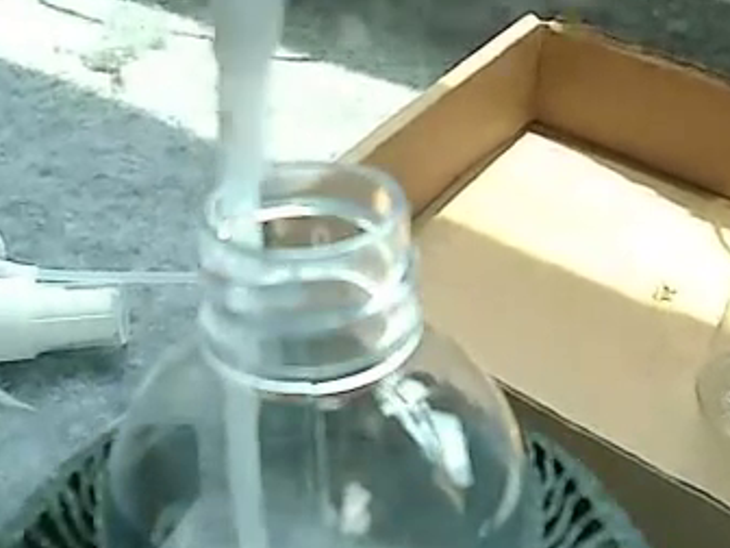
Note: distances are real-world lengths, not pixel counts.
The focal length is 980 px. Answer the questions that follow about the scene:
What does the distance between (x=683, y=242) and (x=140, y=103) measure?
196 millimetres

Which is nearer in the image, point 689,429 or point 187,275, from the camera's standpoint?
point 689,429

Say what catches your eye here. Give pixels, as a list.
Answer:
- clear bottle (305, 466)

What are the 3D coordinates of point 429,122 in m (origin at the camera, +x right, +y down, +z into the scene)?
(0.019, -0.045, 0.293)

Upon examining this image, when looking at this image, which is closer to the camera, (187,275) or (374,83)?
(187,275)

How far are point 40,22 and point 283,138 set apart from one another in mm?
128

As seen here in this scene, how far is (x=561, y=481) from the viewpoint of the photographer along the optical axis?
107 mm

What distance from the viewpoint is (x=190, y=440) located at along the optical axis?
0.10 m

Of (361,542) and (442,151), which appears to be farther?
(442,151)

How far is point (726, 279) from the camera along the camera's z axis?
0.978 ft

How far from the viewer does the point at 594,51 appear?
0.33 meters

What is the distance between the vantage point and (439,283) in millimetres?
292

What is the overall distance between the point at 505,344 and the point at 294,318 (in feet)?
0.61

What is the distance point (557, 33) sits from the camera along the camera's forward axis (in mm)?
333

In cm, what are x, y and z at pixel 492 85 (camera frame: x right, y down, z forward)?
(4.2, -6.2, 32.0)

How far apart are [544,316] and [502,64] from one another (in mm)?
89

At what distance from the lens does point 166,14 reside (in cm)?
40.8

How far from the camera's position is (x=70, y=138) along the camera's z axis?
1.118ft
